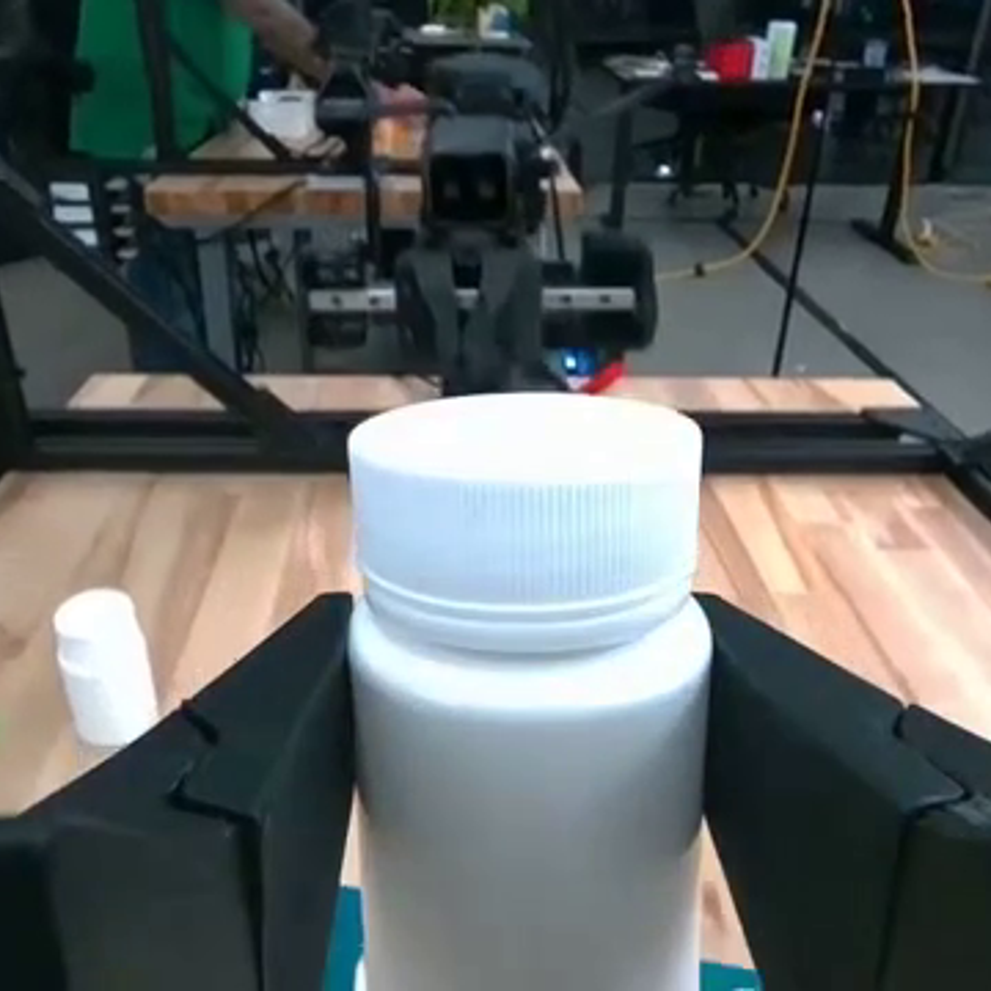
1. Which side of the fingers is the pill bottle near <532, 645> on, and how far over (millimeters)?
The left/right gap between the gripper fingers and the pill bottle near <532, 645> measures 4 millimeters left.
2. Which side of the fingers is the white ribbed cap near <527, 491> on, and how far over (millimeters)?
The left/right gap between the gripper fingers and the white ribbed cap near <527, 491> measures 4 millimeters left.
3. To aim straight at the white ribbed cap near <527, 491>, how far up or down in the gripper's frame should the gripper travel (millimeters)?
To line the gripper up with the white ribbed cap near <527, 491> in its own frame, it must move 29 millimeters up.
